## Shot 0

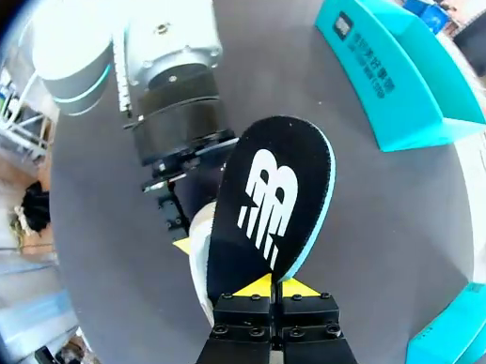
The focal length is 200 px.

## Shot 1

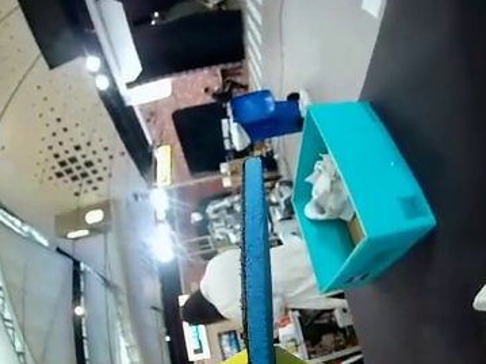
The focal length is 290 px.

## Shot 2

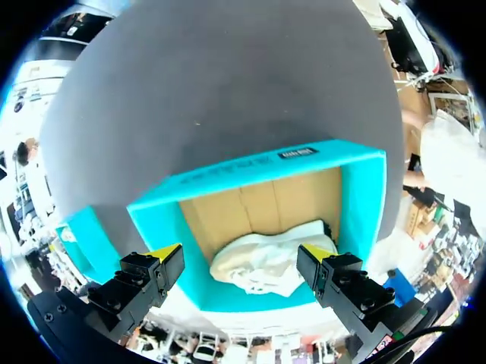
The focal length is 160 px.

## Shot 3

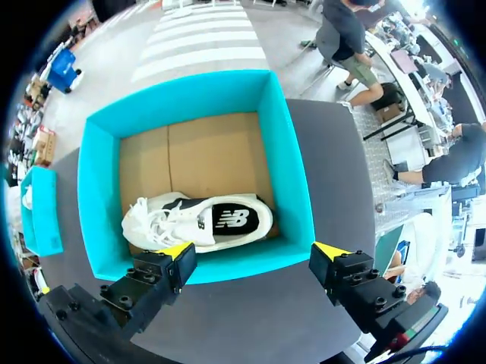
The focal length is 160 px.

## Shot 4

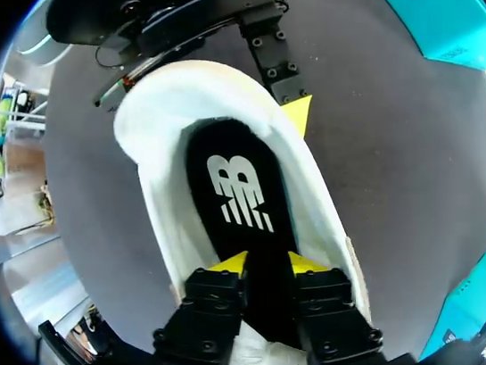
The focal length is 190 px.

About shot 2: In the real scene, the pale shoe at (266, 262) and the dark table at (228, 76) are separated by 35.5 cm, point to point.
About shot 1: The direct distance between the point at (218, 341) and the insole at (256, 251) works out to 753.1 cm.
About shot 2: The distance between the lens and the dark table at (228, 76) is 24.8 cm.
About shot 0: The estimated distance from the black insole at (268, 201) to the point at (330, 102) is 27.2 cm.
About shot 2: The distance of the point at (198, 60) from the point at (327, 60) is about 25.8 cm.
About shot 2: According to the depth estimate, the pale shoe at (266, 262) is 27.6 cm from the camera.
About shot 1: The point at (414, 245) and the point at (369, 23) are 179.4 cm apart.
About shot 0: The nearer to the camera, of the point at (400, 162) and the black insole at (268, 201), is the black insole at (268, 201).
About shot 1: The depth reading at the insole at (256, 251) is 9.2 cm.
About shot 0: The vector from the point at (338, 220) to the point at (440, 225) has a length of 27.1 cm.
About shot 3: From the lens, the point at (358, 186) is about 38.5 cm away.
